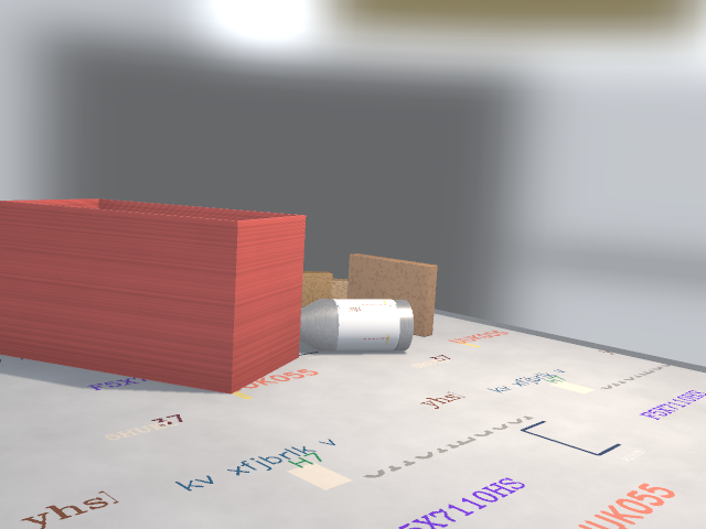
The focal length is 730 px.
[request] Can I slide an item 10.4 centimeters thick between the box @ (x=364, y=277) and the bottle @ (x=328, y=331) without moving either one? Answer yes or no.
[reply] no
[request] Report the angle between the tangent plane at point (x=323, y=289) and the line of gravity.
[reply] around 0°
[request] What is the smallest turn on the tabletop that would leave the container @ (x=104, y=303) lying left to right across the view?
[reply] around 19°
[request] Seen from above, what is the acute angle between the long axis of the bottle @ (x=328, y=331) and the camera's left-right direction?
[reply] around 16°
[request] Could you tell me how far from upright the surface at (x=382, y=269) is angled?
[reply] around 0°
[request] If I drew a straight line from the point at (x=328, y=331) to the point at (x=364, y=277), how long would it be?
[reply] around 18.6 centimeters
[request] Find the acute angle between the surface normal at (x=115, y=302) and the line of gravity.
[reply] around 90°
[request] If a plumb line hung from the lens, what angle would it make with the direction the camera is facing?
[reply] around 83°
